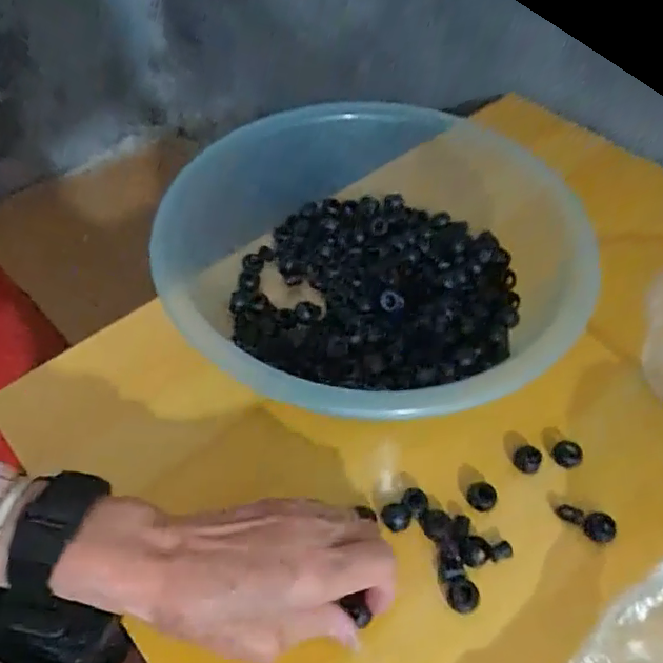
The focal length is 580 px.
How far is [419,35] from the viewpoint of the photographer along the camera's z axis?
0.477 metres

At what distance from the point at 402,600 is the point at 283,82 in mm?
371

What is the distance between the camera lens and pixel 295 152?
49.3 cm

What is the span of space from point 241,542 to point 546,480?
20.6 cm

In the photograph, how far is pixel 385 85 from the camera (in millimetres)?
557

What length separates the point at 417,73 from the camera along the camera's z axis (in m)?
0.563

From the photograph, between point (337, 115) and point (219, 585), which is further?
point (337, 115)

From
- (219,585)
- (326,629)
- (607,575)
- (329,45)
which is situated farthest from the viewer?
(329,45)

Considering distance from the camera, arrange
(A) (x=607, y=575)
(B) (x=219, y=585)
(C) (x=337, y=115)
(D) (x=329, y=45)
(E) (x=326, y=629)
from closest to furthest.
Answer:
1. (B) (x=219, y=585)
2. (E) (x=326, y=629)
3. (A) (x=607, y=575)
4. (D) (x=329, y=45)
5. (C) (x=337, y=115)

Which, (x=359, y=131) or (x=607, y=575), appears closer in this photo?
(x=607, y=575)

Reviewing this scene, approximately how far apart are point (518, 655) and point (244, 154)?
1.312 feet

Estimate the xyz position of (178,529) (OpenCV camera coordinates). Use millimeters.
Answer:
(-73, 95, 279)

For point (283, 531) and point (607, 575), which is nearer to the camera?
point (283, 531)

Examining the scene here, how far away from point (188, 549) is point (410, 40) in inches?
16.57

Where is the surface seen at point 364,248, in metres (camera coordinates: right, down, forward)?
(0.027, -0.067, 0.476)

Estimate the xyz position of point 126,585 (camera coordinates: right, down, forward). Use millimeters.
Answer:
(-91, 113, 259)

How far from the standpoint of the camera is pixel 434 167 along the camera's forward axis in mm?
559

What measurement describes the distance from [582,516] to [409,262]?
8.46 inches

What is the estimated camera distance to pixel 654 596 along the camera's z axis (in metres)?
0.293

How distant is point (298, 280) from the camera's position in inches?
18.23

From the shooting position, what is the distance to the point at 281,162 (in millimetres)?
502

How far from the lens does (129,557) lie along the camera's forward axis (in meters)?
0.263

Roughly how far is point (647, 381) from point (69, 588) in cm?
38.3
